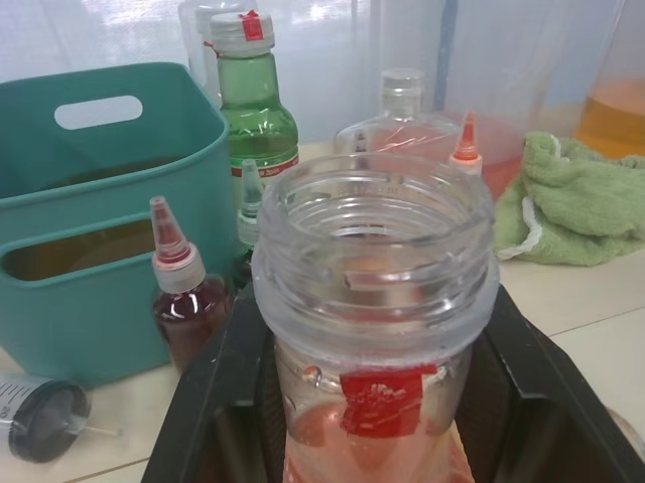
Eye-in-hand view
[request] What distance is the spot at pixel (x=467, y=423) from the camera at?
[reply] 2.7 inches
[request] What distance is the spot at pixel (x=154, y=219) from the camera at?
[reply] 6.9 inches
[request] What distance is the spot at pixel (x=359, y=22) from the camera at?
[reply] 22.2 inches
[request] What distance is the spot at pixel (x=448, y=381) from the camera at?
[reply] 2.4 inches
